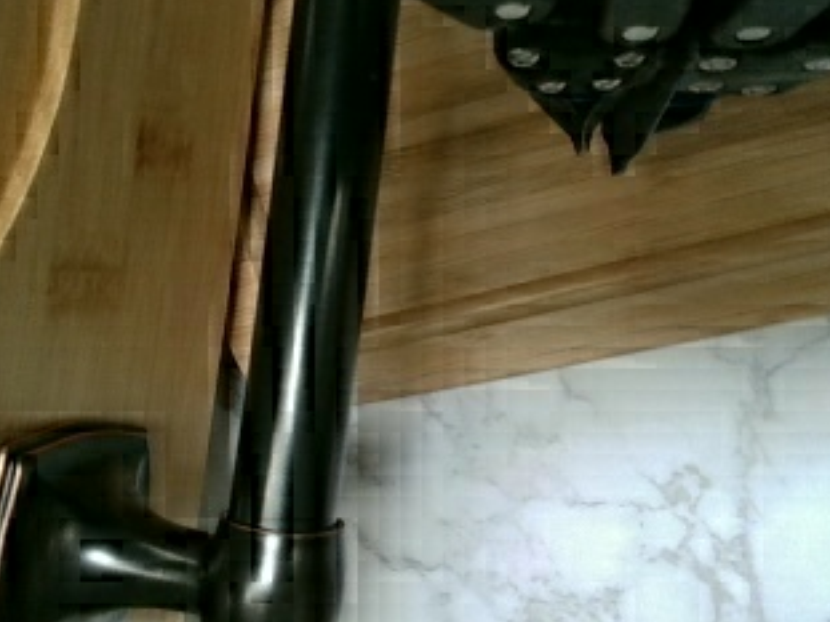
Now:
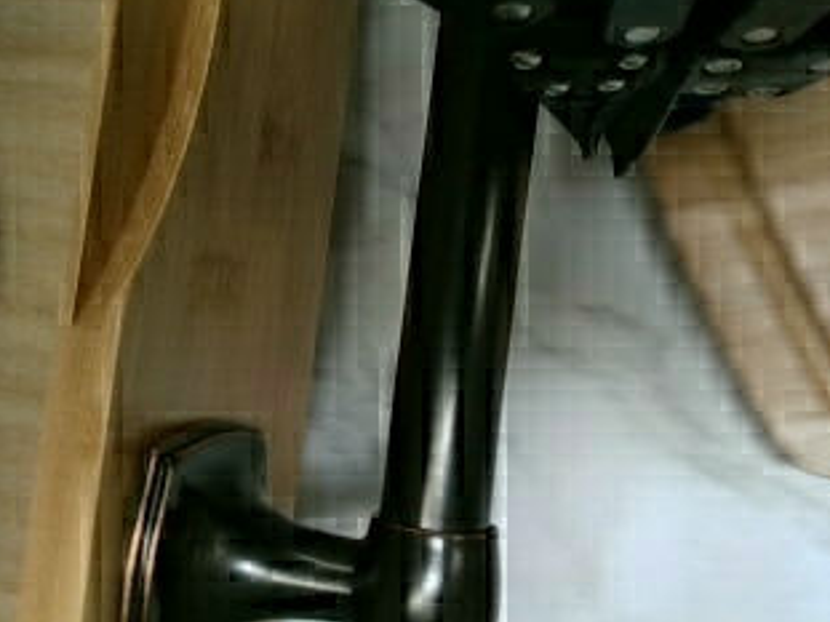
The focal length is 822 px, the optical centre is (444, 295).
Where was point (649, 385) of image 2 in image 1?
hidden
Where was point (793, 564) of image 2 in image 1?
hidden
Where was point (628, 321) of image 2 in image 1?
hidden
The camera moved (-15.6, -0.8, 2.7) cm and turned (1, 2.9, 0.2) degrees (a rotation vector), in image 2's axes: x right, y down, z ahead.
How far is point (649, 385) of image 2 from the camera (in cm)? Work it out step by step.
Match in image 1: hidden, so can't triangulate
Estimated depth ≈ 24.2 cm
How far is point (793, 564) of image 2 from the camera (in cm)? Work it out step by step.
Match in image 1: hidden, so can't triangulate
Estimated depth ≈ 23.0 cm
